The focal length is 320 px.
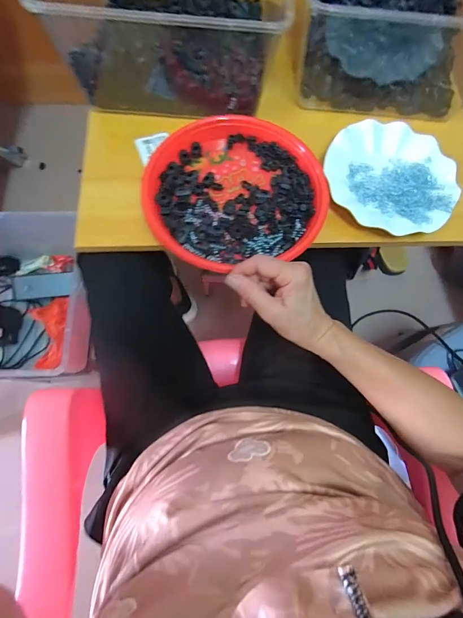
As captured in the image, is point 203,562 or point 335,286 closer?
point 203,562

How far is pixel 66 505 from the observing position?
34.3 cm

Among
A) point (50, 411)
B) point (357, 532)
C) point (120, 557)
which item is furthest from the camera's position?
point (50, 411)

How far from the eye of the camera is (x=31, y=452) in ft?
1.13

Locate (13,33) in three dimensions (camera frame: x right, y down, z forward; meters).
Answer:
(-0.630, -0.799, 0.935)

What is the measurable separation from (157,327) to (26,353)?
1.170ft

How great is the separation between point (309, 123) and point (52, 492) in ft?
2.13

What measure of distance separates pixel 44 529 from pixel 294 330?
0.33 m

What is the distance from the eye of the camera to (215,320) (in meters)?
0.92

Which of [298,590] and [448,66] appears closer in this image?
[298,590]

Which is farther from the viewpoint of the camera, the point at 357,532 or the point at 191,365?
the point at 191,365

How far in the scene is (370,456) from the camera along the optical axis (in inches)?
13.18

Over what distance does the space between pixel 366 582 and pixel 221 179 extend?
0.44 meters

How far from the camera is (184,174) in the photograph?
17.55 inches

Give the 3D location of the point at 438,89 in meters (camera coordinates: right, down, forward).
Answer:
(0.335, -0.355, 0.522)

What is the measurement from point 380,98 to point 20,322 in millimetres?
781

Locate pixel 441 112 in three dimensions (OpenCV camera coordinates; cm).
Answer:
(34.0, -31.8, 52.3)

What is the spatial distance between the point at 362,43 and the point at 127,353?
58.2cm

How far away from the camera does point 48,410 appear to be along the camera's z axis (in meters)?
0.35

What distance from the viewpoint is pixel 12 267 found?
725 millimetres

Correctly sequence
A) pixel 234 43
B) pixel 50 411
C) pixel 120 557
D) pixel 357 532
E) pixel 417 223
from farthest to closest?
1. pixel 234 43
2. pixel 417 223
3. pixel 50 411
4. pixel 120 557
5. pixel 357 532

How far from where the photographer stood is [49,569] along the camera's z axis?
1.055 ft

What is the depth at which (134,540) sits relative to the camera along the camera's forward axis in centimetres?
27.6
